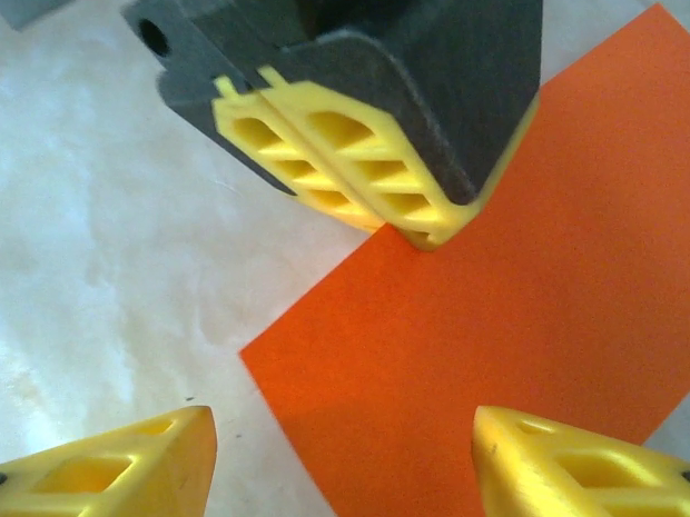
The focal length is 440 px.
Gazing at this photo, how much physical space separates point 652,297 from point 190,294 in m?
0.140

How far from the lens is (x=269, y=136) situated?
8.6 centimetres

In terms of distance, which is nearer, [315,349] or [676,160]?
[315,349]

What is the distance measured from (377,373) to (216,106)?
7.8cm

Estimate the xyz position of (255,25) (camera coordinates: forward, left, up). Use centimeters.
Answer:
(5.1, 1.0, 2.7)

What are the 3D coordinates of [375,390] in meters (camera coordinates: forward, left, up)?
(0.117, -0.008, -0.036)

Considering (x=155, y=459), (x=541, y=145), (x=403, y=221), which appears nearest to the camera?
(x=155, y=459)

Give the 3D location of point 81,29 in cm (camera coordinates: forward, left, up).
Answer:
(14.3, 8.7, 7.6)

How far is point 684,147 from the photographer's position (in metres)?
0.150

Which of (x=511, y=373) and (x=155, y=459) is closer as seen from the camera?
(x=155, y=459)

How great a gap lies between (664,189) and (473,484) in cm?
11.4

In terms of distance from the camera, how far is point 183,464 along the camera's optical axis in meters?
0.076

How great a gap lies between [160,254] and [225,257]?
18mm

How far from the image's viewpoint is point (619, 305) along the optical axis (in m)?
0.133

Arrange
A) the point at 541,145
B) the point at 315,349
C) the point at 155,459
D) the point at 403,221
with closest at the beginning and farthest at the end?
1. the point at 155,459
2. the point at 403,221
3. the point at 315,349
4. the point at 541,145

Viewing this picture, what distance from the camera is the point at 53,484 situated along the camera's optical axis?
2.53 inches

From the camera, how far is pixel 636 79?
155 millimetres

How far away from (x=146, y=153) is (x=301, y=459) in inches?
3.96

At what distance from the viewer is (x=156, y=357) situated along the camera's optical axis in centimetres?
11.9

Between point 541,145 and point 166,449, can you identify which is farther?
point 541,145

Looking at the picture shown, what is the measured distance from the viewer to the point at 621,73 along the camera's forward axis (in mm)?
154

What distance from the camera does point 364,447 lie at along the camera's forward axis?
0.113 meters

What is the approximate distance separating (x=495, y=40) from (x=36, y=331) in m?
0.129
